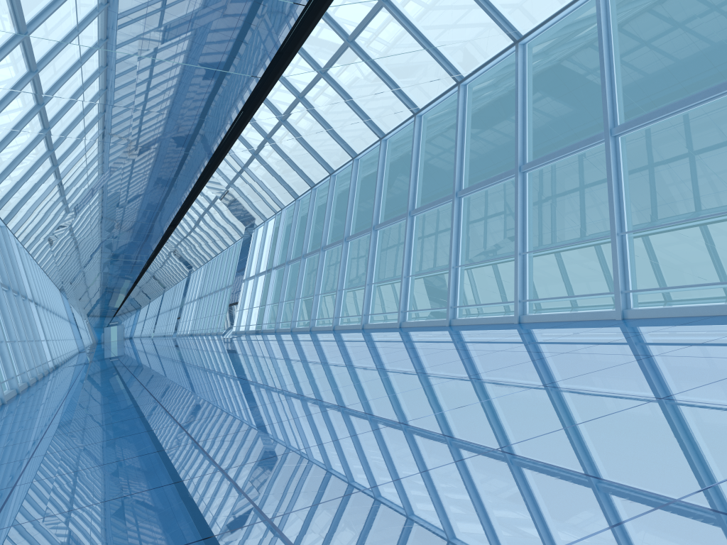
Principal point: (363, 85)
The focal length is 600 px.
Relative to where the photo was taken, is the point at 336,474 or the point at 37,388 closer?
the point at 336,474

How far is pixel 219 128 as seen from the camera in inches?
383

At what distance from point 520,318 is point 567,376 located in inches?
194

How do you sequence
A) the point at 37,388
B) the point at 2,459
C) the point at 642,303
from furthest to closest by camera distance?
the point at 642,303 → the point at 37,388 → the point at 2,459

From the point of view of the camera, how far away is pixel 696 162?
171ft

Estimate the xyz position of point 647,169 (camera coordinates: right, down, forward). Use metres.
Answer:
(24.12, 7.13, 50.98)

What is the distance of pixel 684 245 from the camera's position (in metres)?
49.2

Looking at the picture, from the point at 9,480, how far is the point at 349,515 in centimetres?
270

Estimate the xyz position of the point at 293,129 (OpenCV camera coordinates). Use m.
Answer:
(-1.30, 0.82, 11.14)

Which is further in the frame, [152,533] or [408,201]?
[408,201]

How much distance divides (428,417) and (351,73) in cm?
584

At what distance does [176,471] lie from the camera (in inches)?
124

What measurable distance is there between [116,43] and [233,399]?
13.3 ft

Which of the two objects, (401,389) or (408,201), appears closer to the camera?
(401,389)

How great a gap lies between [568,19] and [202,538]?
56647 millimetres

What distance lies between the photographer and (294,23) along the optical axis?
674 centimetres

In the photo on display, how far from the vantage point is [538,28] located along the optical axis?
10092mm

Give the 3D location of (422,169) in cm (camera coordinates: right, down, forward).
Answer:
(395, 567, 4054)

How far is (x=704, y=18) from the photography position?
185 ft

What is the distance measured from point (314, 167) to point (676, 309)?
442 inches

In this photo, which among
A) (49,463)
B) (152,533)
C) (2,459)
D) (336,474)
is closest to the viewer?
(152,533)

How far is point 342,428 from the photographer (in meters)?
3.55

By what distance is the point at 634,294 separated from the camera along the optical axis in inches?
1810
